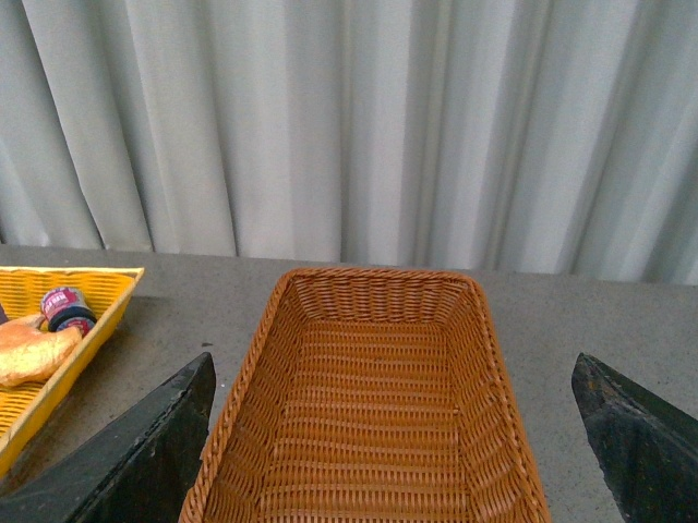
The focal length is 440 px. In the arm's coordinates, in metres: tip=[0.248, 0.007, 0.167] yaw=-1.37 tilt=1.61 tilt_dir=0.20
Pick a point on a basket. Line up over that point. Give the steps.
Basket: at (369, 411)
Spot straight below the gripper: below the image
Error right in the image ≈ 0.005 m
Error up in the image ≈ 0.232 m
Image right, in the arm's axes = (cos(yaw), sin(yaw)) = (cos(-1.37), sin(-1.37)) = (0.199, -0.980)
Image up, in the arm's axes = (-sin(yaw), cos(yaw)) = (0.980, 0.199)
Move = error right * image right + error up * image up = 0.005 * (0.199, -0.980) + 0.232 * (0.980, 0.199) = (0.228, 0.041) m
New position = tip + move = (0.248, 0.007) + (0.228, 0.041) = (0.476, 0.048) m
Length of the move = sqrt(0.228^2 + 0.041^2) = 0.232 m
Lined up before moving (within 0.02 m)? 0.232 >= 0.02, so no
